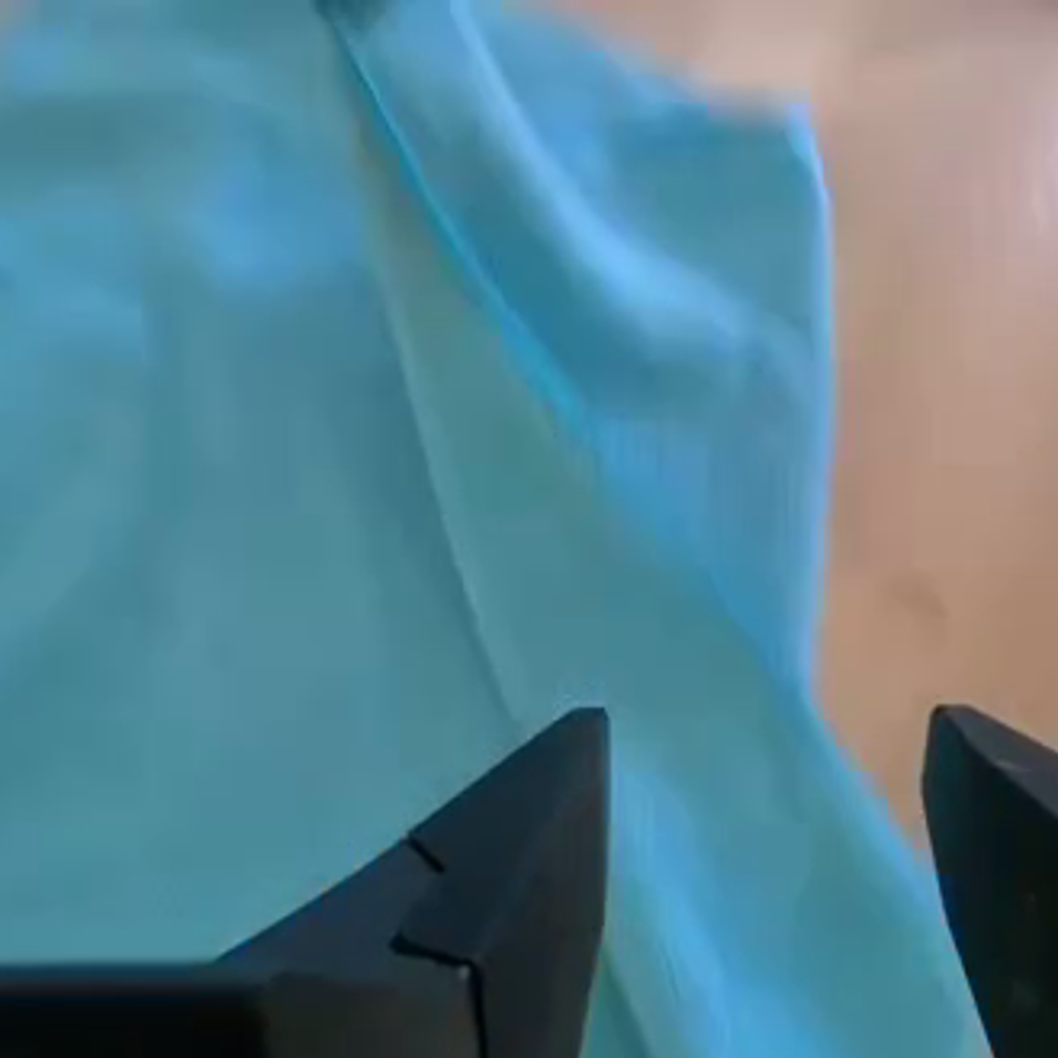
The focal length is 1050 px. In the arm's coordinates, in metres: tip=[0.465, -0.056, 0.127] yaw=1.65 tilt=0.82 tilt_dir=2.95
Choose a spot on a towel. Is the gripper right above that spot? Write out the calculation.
Towel: pixel (110, 516)
Going straight down, the gripper lands at: (556, 918)
Gap right in the picture ≈ -0.102 m
Gap up in the picture ≈ 0.080 m
Picture right, in the arm's axes = (cos(yaw), sin(yaw)) = (cos(1.65), sin(1.65)) = (-0.079, 0.997)
Picture up, in the arm's axes = (-sin(yaw), cos(yaw)) = (-0.997, -0.079)
Move = gap right * picture right + gap up * picture up = -0.102 * (-0.079, 0.997) + 0.080 * (-0.997, -0.079) = (-0.072, -0.108) m
New position = tip + move = (0.465, -0.056) + (-0.072, -0.108) = (0.393, -0.164) m
Length of the move = sqrt((-0.072)^2 + (-0.108)^2) = 0.130 m
Lined up (within 0.02 m)? 0.130 >= 0.02, so no
